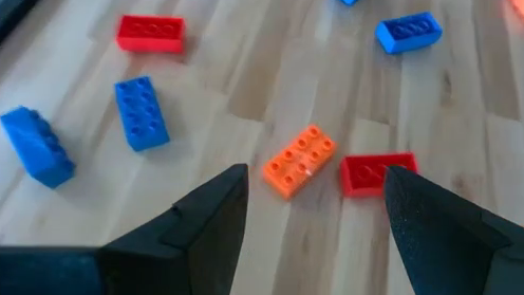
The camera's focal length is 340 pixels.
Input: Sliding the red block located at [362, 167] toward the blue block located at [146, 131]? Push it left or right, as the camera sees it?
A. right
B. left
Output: B
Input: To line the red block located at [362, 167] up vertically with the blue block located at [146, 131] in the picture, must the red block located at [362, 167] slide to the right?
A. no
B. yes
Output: A
